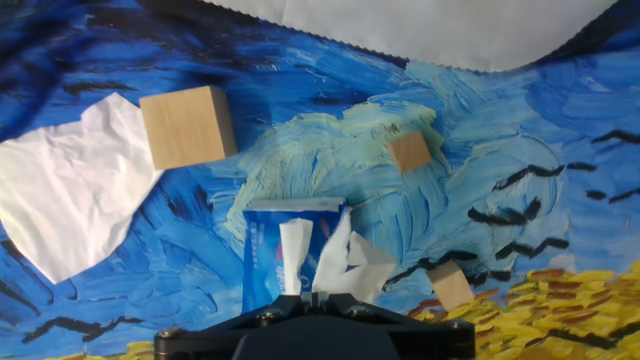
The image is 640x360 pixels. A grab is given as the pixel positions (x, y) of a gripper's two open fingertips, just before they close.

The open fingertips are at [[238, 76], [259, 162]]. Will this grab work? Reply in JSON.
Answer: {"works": false, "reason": "misses"}

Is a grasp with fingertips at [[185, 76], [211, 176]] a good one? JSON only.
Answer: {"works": true}

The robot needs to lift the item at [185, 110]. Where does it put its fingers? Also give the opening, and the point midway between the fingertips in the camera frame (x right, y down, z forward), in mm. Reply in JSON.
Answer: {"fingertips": [[179, 176], [216, 82]], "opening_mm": 90, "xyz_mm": [-111, -41, 401]}

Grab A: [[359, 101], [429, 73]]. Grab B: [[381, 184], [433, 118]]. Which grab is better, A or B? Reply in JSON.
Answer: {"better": "B", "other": "misses"}

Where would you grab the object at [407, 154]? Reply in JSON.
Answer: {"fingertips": [[380, 161], [431, 140]]}

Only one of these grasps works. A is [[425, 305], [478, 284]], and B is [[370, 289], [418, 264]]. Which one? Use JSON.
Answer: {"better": "A", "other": "misses"}

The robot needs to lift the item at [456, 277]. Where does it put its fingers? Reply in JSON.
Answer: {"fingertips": [[422, 295], [470, 270]]}

